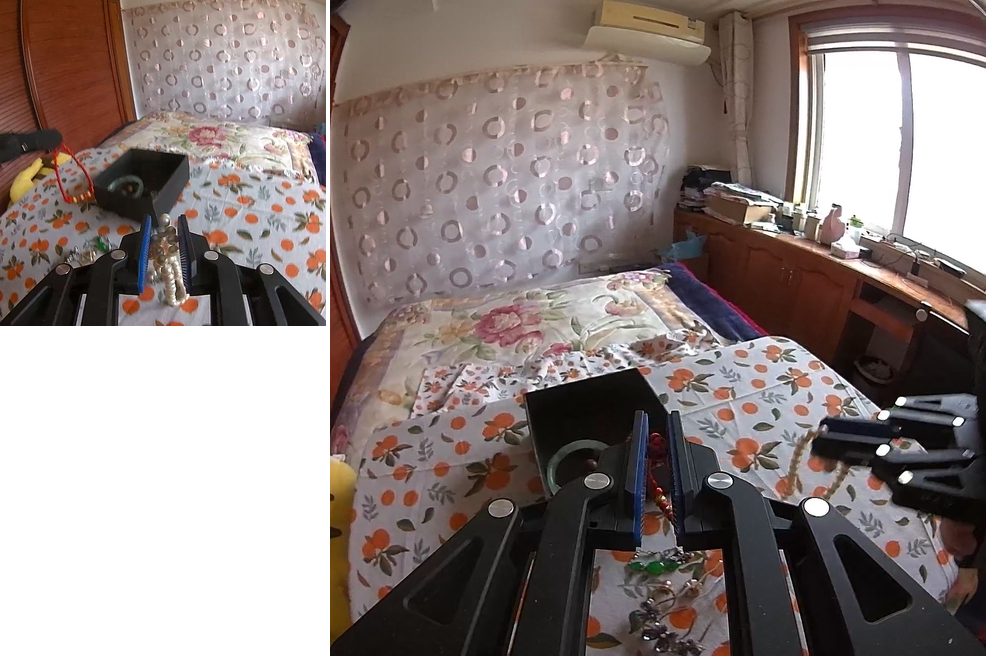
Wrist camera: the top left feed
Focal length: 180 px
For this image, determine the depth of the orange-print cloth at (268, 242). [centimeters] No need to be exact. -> The depth is 20 cm.
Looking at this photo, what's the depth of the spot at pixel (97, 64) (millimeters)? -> The camera is 1087 mm from the spot at pixel (97, 64).
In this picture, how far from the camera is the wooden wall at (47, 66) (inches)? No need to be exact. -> It's roughly 29 in from the lens.
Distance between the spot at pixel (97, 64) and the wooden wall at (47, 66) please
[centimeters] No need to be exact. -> Best guess: 41 cm.
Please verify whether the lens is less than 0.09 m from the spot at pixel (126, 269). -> yes
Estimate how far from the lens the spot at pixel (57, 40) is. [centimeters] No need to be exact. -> 74 cm or so.
